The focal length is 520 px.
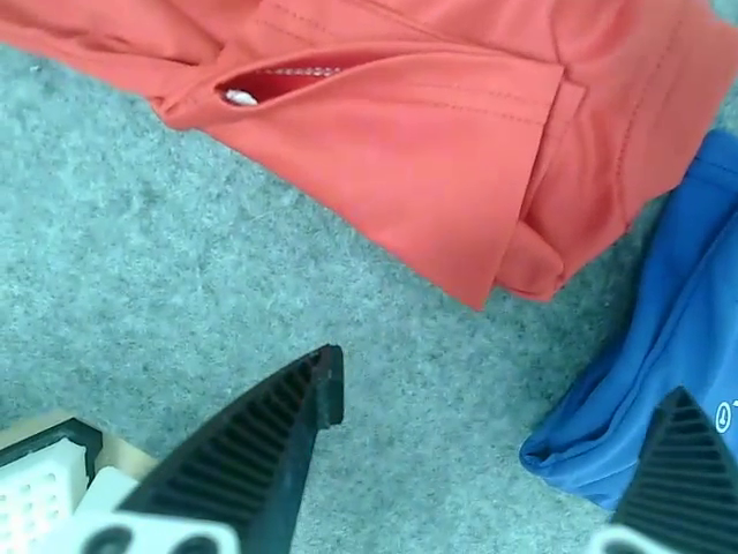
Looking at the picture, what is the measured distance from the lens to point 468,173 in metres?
0.182

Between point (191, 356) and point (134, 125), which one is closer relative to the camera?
point (134, 125)

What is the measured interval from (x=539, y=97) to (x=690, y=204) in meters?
0.075

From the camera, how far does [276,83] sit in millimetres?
172

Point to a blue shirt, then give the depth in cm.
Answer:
(657, 345), 19.0 cm

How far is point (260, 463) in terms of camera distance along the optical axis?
0.298 feet

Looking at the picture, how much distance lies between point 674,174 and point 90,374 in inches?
8.93

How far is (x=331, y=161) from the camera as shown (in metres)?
0.181

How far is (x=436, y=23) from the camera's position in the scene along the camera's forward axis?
173 mm

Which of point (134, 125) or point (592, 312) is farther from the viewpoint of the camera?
point (592, 312)

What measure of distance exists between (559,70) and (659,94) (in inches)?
1.23

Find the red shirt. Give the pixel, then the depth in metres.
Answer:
[438, 150], 0.181 metres

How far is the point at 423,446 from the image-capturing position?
23.4cm

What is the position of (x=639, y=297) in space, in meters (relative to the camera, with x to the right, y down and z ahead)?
(0.100, 0.008, 0.201)

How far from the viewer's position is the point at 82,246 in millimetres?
191

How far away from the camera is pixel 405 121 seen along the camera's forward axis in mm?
178

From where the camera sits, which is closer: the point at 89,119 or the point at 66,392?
the point at 89,119

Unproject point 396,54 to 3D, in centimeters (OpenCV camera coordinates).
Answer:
(0.5, -7.3, 17.1)

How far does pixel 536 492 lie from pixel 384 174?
0.170 metres
